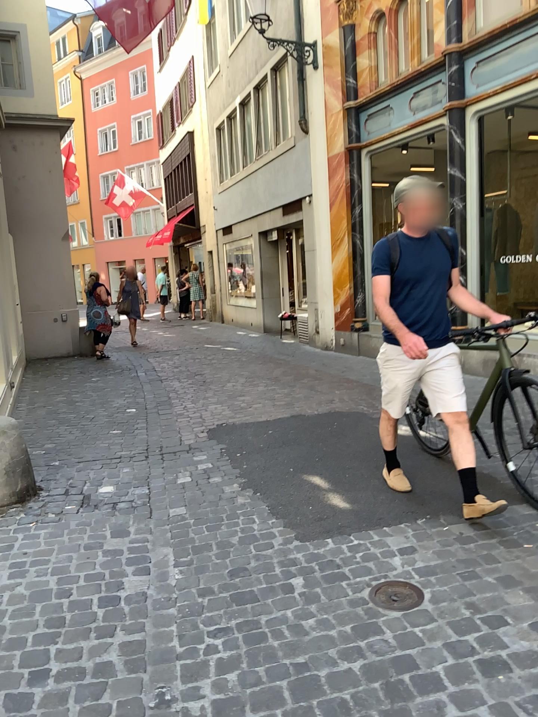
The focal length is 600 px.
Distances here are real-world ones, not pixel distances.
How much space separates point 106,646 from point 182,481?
1.64 m

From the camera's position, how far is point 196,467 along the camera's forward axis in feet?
13.2

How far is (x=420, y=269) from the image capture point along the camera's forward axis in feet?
9.97

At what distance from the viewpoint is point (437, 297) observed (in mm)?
3105

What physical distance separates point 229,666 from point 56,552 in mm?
1229

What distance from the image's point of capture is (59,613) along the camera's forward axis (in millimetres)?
2342

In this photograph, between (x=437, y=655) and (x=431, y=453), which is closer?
(x=437, y=655)

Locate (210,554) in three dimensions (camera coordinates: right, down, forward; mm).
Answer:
(-276, 914, 2752)

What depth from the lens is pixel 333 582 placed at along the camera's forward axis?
244 centimetres

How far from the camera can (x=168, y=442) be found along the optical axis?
4.70 m

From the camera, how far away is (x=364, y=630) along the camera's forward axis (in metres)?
2.12

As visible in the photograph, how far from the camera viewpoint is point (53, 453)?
14.6ft

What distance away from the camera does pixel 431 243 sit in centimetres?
306

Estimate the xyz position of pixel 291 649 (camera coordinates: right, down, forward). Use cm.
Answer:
(7, 101, 205)

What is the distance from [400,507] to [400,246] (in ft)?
4.41

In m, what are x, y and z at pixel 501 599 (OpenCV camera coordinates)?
(0.87, 0.91, 2.23)

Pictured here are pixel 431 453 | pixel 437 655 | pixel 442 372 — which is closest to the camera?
pixel 437 655

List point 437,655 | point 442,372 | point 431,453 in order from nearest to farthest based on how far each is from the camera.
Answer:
1. point 437,655
2. point 442,372
3. point 431,453

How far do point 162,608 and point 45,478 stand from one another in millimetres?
1845

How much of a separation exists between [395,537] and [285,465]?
4.14 feet

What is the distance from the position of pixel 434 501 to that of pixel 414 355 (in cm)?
88
